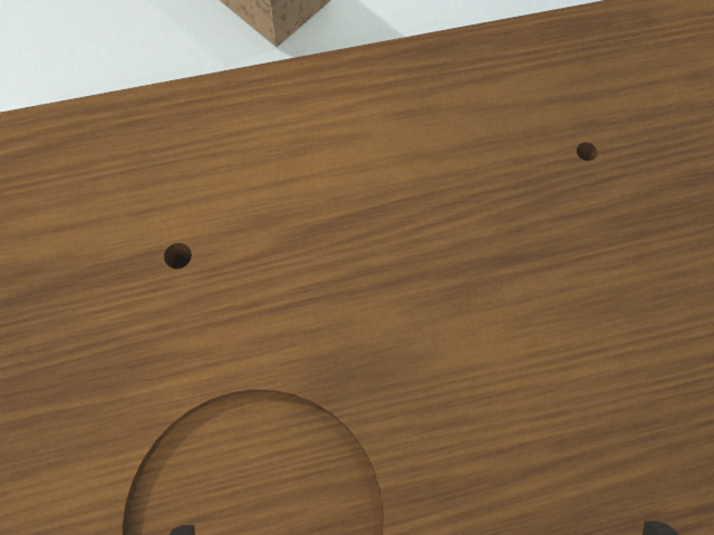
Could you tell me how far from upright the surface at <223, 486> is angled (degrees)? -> 90
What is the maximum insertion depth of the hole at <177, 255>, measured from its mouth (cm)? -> 1
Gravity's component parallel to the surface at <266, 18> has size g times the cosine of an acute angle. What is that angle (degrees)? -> 0
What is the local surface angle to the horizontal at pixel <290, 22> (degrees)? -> 90
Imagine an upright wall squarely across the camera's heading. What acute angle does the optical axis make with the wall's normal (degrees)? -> 72
